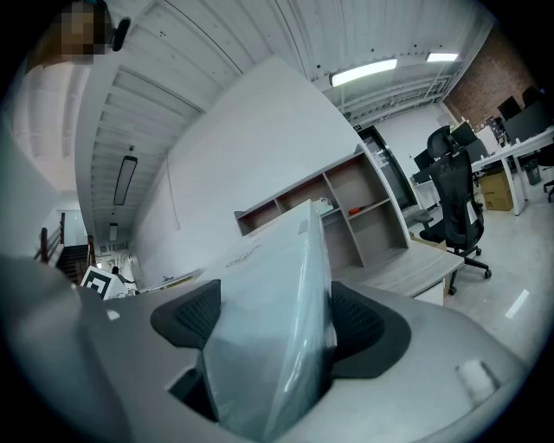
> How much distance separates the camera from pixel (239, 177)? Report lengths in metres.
The depth at pixel (239, 177) is 1.007 m.
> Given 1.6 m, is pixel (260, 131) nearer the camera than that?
Yes.
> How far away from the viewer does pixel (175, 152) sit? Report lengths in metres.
From the lens, pixel (175, 152) is about 1.437 m away.
